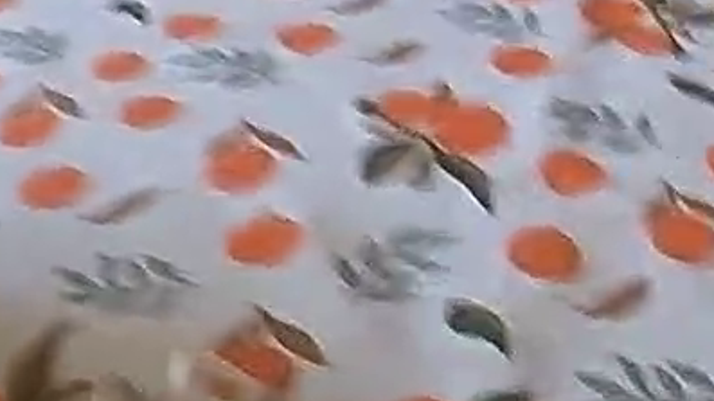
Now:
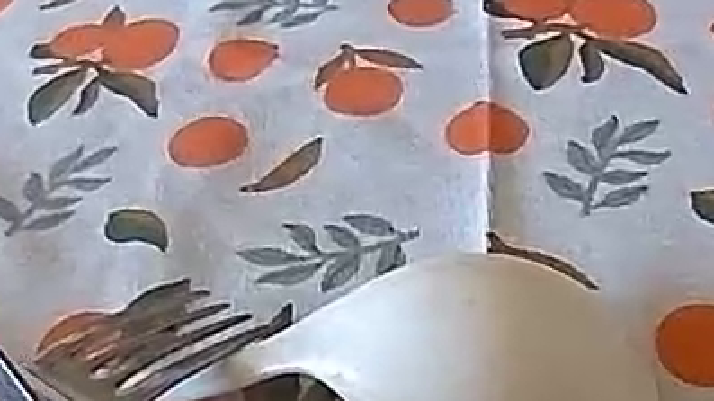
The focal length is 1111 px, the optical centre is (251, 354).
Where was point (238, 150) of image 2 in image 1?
[572, 269]
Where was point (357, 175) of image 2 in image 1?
[681, 323]
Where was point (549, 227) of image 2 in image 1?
out of view
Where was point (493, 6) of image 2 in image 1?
out of view
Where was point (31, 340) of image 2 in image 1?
out of view
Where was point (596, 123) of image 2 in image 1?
out of view
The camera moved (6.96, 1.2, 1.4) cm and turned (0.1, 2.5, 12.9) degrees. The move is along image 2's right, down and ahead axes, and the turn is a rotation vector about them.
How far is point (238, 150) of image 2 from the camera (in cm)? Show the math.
Match in image 1: (572, 269)
Lens distortion: too large to triangulate
Depth ≈ 27.6 cm
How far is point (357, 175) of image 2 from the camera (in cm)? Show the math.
Match in image 1: (681, 323)
Lens distortion: too large to triangulate
Depth ≈ 26.1 cm
